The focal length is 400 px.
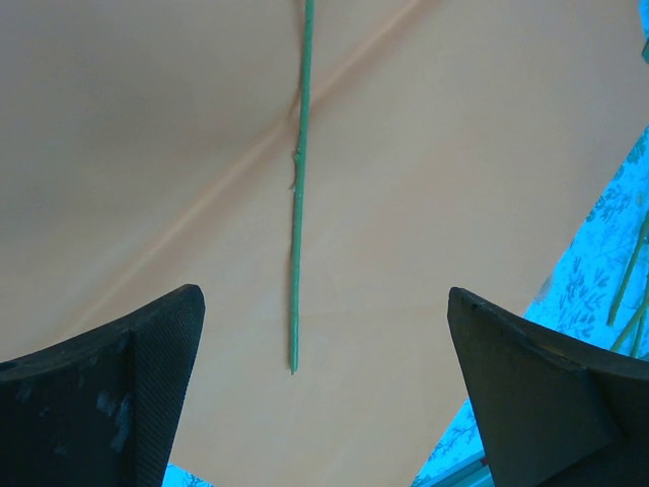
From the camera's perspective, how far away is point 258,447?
248mm

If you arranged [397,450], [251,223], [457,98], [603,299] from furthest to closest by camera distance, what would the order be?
[603,299] → [397,450] → [457,98] → [251,223]

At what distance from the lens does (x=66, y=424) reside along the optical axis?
0.07 m

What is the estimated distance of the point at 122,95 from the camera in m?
0.18

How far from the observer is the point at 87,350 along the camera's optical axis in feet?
0.28

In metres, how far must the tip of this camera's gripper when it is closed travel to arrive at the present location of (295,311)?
0.10

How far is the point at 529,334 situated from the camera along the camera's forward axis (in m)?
0.09

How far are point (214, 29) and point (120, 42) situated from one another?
4.6 centimetres

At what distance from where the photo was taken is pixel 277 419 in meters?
0.25

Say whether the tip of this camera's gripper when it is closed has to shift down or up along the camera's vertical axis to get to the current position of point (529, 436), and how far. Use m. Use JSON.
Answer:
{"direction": "down", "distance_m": 0.024}

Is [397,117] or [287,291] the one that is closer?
[287,291]

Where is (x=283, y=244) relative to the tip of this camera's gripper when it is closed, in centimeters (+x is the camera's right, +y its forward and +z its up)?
(-2.3, 8.7, 1.9)

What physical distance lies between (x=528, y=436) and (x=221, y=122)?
0.620 feet

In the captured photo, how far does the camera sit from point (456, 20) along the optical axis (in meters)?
0.28

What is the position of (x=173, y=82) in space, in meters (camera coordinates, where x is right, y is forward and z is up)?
(-0.072, 0.194, 0.080)

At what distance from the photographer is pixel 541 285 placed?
1.244 ft

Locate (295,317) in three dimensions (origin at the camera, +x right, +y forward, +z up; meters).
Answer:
(-0.016, 0.247, -0.045)

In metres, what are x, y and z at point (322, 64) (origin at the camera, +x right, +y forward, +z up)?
(0.001, 0.232, 0.105)

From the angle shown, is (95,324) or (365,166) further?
(365,166)

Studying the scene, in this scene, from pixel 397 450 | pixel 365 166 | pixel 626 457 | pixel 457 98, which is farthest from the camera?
pixel 397 450

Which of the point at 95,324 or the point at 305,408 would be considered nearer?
the point at 95,324

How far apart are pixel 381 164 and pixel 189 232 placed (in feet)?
0.43

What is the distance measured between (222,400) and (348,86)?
0.20m

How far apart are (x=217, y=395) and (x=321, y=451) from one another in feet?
0.31

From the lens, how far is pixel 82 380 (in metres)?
0.08

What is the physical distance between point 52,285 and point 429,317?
246mm

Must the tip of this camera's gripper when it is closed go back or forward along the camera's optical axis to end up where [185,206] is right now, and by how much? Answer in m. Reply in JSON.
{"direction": "forward", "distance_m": 0.056}
